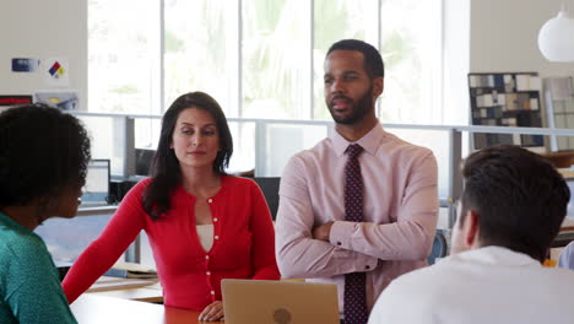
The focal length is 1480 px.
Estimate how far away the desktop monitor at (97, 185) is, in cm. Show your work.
Edge pixels: (99, 159), (93, 205)
Physical size ≈ 29.8 cm
Size in the image = √((99 - 93)² + (205 - 159)²) = 46 px
Depth = focal length · physical size / size in the image = 1480 · 29.8 / 46 = 958.8 cm
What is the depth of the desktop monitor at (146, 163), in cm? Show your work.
Edge pixels: (145, 148), (145, 175)
Physical size ≈ 18.7 cm
Size in the image = 175 - 148 = 27 px
Depth = focal length · physical size / size in the image = 1480 · 18.7 / 27 = 1025.0 cm
